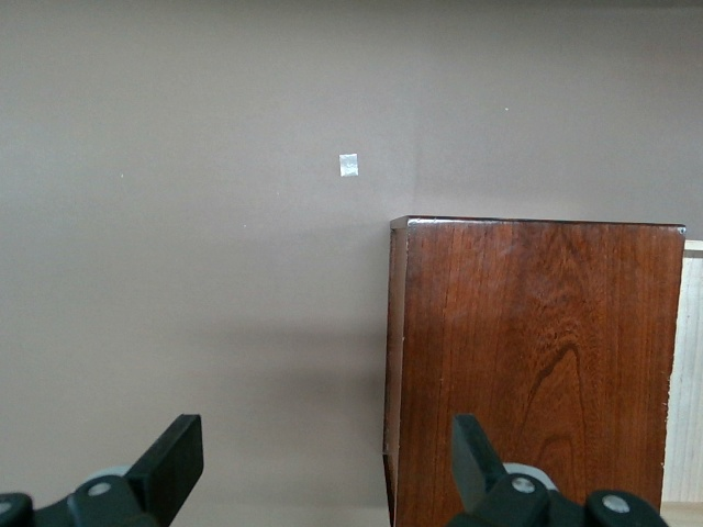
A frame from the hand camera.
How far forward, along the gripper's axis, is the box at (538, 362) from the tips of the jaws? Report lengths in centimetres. Approximately 22.7 cm.
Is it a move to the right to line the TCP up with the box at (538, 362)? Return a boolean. True
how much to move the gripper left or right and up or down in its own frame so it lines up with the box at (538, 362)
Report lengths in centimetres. 18.1 cm right, 4.6 cm down.
